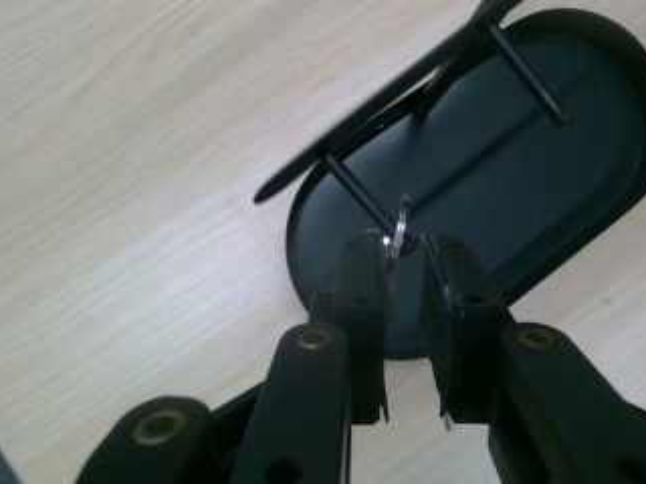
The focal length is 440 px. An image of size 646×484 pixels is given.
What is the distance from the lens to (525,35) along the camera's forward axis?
313 millimetres

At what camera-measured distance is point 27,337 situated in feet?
1.036

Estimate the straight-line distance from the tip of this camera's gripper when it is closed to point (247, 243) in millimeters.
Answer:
214

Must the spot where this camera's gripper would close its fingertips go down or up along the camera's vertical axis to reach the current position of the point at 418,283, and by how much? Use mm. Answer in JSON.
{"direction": "down", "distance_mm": 22}

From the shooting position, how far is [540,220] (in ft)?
1.006

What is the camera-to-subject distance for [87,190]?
31.8cm

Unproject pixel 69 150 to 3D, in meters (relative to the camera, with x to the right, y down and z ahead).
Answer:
(-0.176, -0.064, 0.320)

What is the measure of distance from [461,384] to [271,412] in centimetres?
4.0

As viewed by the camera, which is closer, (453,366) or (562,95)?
(453,366)

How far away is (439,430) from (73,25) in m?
0.386

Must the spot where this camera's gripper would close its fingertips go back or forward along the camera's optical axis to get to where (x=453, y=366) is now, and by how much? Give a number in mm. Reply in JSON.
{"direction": "back", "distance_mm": 34}

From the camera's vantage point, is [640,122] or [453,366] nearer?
[453,366]

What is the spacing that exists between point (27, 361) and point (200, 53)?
246 mm

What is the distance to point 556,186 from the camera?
30.7cm

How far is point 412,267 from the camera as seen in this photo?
0.308 m

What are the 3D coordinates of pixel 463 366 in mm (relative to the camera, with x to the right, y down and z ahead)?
(26, 23, 78)

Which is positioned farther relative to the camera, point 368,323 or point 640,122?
point 640,122

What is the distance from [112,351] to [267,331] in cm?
10.7

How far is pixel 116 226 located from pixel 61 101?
9.6cm

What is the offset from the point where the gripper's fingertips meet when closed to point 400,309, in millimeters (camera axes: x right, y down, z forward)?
(36, 40, 195)

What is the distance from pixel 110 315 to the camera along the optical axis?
1.032ft

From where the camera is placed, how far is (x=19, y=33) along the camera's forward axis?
0.323 m

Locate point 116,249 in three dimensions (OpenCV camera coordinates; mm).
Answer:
(-143, 5, 316)

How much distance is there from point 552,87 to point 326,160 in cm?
26.1

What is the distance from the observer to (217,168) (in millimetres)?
317
